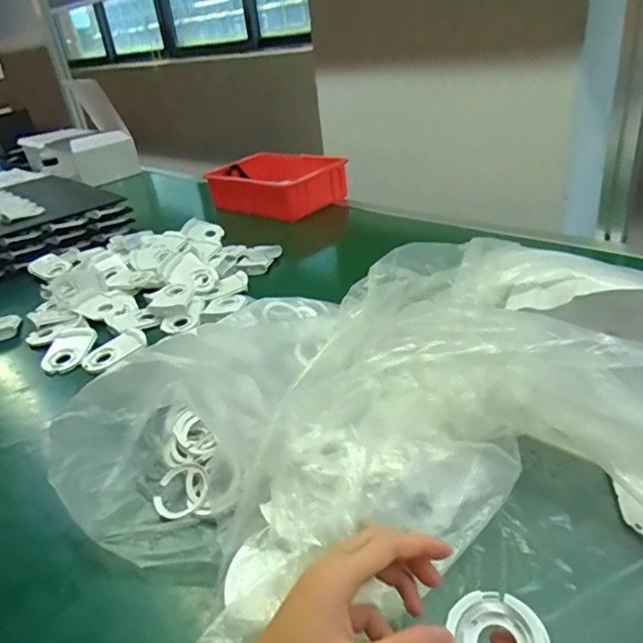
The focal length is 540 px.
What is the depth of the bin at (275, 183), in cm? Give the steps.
Endpoints: (207, 185), (347, 189)
Actual size ≈ 32.9 cm
Size in the image = √((347 − 207)² + (189 − 185)²) = 140 px
Depth = focal length × actual size ÷ size in the image = 540 × 32.9 ÷ 140 = 126.9 cm
